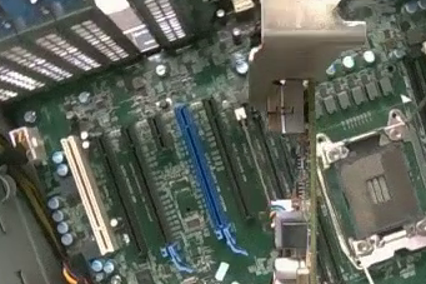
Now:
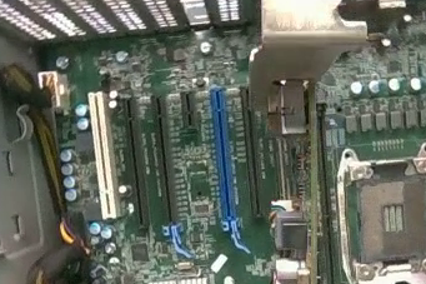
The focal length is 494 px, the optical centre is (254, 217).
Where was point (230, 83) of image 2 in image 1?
[192, 98]
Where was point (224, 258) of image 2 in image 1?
[225, 265]
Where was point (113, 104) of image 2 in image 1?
[86, 144]
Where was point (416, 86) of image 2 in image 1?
[370, 59]
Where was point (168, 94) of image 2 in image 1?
[136, 122]
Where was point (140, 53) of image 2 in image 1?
[101, 90]
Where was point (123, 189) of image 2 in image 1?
[114, 222]
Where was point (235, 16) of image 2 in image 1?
[181, 34]
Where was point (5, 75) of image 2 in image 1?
out of view
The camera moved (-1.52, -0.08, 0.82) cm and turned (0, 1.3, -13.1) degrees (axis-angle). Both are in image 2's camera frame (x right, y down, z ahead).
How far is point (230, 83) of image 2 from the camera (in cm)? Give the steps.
Same point in image 1: (192, 98)
Lens distortion: small
Corrected for the turn = (192, 98) rotated by (0, -1.3, 13.1) degrees = (209, 85)
Shift in x = 209 - 230 = -21 px
Pixels from centre = 209 - 254 = -45 px
Depth = (focal length * move right - pixels from centre * move ahead) / shift = (494 * (-1.52) - (-45) * 0.82) / (-21) = (-750.88 - (-36.9)) / (-21) = -713.98 / (-21) = 34.0 cm
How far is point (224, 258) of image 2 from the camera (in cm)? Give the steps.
Same point in image 1: (225, 265)
Lens distortion: small
Corrected for the turn = (225, 265) rotated by (0, -1.3, 13.1) degrees = (204, 256)
Shift in x = 204 - 224 = -20 px
Pixels from centre = 204 - 254 = -50 px
Depth = (focal length * move right - pixels from centre * move ahead) / shift = (494 * (-1.52) - (-50) * 0.82) / (-20) = (-750.88 - (-41)) / (-20) = -709.88 / (-20) = 35.5 cm
